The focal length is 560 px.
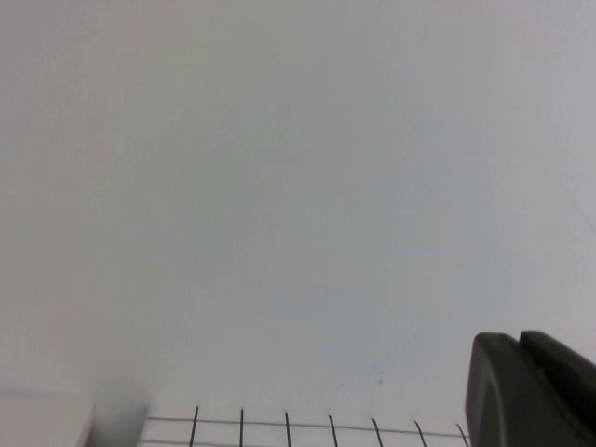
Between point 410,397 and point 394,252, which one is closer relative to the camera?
point 394,252

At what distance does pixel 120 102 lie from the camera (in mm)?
537

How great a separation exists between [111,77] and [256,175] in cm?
16.5

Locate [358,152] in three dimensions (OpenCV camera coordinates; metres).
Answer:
(0.060, -0.075, 0.565)

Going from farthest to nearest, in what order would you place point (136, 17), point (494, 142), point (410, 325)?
point (410, 325)
point (494, 142)
point (136, 17)

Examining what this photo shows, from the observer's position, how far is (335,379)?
65.1cm

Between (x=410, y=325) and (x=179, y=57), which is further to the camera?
(x=410, y=325)

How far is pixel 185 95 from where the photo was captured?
53.9 centimetres

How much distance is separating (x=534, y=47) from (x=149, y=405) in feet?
1.834

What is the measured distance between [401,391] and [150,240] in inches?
13.30

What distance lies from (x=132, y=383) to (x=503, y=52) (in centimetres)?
52.7

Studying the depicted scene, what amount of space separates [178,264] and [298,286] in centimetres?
13.0

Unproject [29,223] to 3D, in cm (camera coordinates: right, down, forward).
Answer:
(-27.2, -0.2, 56.6)

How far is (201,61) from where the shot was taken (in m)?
0.531

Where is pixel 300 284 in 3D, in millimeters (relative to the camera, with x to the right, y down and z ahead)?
(1, 64, 605)

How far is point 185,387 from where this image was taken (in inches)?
25.20

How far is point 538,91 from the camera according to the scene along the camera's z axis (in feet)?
1.838

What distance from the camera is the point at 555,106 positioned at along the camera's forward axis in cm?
56.5

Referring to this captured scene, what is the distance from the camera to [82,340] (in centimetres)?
61.2

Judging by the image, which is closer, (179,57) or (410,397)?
(179,57)

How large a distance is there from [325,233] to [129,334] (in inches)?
9.53

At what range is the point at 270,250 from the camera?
1.942 ft

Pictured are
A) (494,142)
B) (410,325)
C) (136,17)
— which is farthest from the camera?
(410,325)
